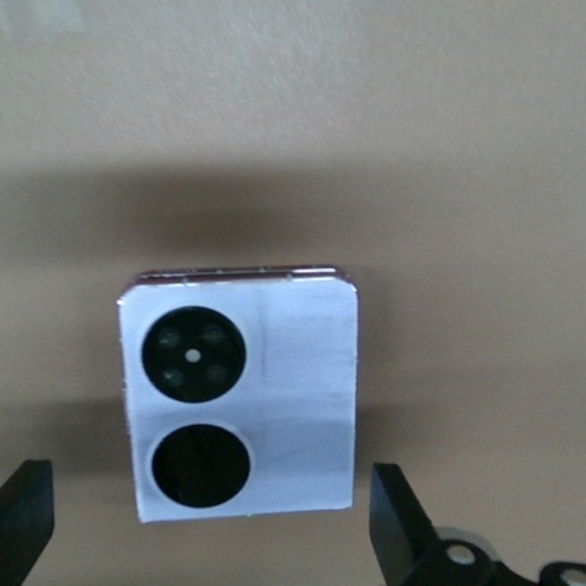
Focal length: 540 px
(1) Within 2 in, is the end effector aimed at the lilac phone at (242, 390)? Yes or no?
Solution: yes
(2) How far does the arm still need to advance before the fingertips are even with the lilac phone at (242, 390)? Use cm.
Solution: 0.7 cm
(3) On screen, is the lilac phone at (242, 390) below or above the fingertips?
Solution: above
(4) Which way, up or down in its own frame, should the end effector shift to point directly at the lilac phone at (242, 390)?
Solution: up
